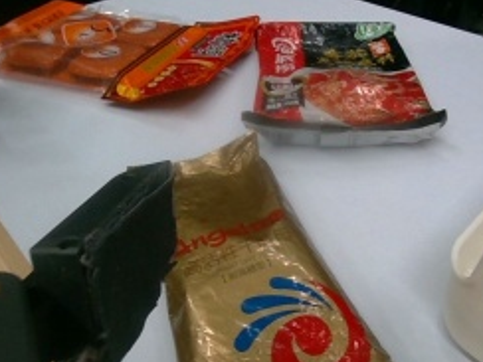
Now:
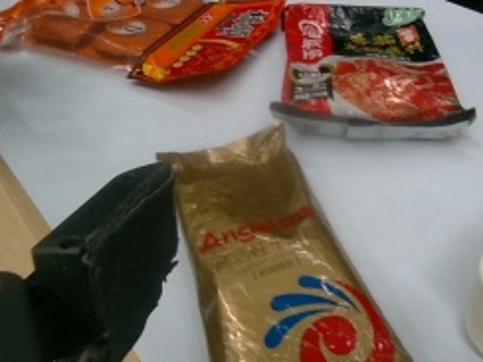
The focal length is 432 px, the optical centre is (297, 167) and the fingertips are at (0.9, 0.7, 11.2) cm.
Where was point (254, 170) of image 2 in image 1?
[227, 179]
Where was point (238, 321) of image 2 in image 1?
[207, 326]
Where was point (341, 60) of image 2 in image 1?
[313, 71]
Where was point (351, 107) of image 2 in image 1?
[322, 114]
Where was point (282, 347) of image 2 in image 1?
[253, 350]
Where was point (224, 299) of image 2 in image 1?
[193, 305]
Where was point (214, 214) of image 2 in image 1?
[184, 222]
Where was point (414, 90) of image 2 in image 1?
[385, 95]
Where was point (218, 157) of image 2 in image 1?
[191, 169]
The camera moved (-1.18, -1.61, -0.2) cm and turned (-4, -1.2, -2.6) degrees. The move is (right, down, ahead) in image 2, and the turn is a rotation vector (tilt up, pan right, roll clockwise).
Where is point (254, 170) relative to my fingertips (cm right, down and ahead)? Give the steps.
Match in image 1: (227, 179)
Lens distortion: small
Corrected for the turn = (227, 179) rotated by (4, 1.2, 2.6) degrees = (236, 146)
Disparity in y = 146 − 170 = -24 px
Pixels from centre = 146 − 167 = -21 px
Depth = (focal length × move down − pixels from centre × move ahead) ÷ disparity = (432 × (-1.61) − (-21) × (-0.2)) ÷ (-24) = (-695.52 − 4.2) ÷ (-24) = -699.72 ÷ (-24) = 29.2 cm
Right of the camera = (x − centre x) × depth ÷ focal length = (254 − 297) × 29.2 ÷ 432 = -2.9 cm
Down from the camera = (y − centre y) × depth ÷ focal length = (170 − 167) × 29.2 ÷ 432 = 0.2 cm
Offset = (right, down, depth) − fingertips = (-2.9, 0.2, 29.2) − (0.9, 0.7, 11.2) = (-3.8, -0.5, 18.0) cm
If I closed now, would that point be between the fingertips? no
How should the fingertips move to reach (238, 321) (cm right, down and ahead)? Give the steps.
Match in image 1: (207, 326)
Lens distortion: small
Corrected for the turn = (207, 326) rotated by (4, 1.2, 2.6) degrees = (212, 288)
Disparity in y = 288 − 321 = -33 px
Pixels from centre = 288 − 167 = 121 px
Depth = (focal length × move down − pixels from centre × move ahead) ÷ disparity = (432 × (-1.61) − 121 × (-0.2)) ÷ (-33) = (-695.52 − (-24.2)) ÷ (-33) = -671.32 ÷ (-33) = 20.3 cm
Right of the camera = (x − centre x) × depth ÷ focal length = (238 − 297) × 20.3 ÷ 432 = -2.8 cm
Down from the camera = (y − centre y) × depth ÷ focal length = (321 − 167) × 20.3 ÷ 432 = 7.2 cm
Offset = (right, down, depth) − fingertips = (-2.8, 7.2, 20.3) − (0.9, 0.7, 11.2) = (-3.7, 6.5, 9.1) cm
If I closed now, would that point be between the fingertips? no
